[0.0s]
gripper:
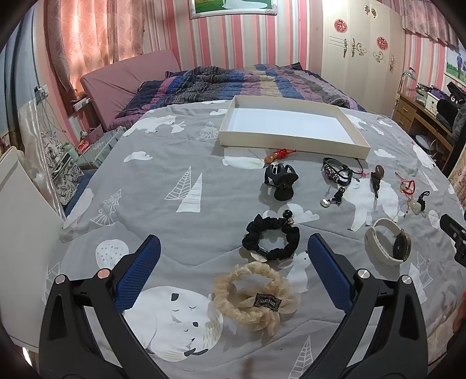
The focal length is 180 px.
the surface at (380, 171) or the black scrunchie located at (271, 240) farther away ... The surface at (380, 171).
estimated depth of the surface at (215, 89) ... 54.6 in.
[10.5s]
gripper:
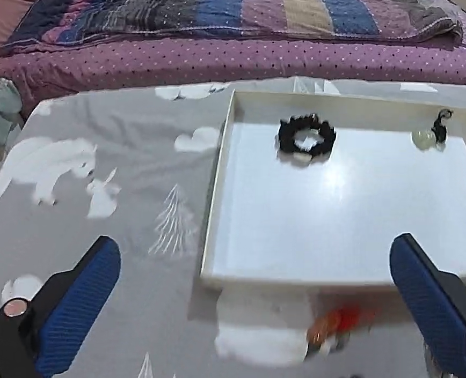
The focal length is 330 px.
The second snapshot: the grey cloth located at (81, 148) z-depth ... 15.4 in.
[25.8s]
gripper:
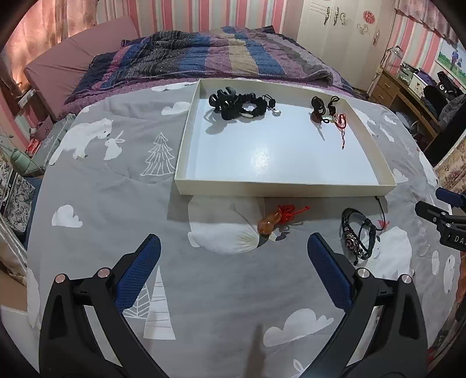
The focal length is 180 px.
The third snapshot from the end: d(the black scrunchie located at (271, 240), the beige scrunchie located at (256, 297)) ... 3.0 in.
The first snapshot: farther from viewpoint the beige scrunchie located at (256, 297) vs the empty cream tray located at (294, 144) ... The empty cream tray.
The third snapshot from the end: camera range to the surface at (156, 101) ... 53.8 in.
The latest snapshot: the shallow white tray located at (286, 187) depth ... 7.5 in.
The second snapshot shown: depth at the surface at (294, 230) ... 12.4 in.
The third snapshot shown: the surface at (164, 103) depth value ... 12.0 in.
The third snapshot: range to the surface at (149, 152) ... 9.4 in.
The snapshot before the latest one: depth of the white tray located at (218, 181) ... 12.8 in.
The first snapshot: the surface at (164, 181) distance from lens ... 11.6 in.
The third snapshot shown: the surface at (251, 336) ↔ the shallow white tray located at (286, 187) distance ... 6.4 in.
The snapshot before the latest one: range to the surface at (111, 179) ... 14.2 in.
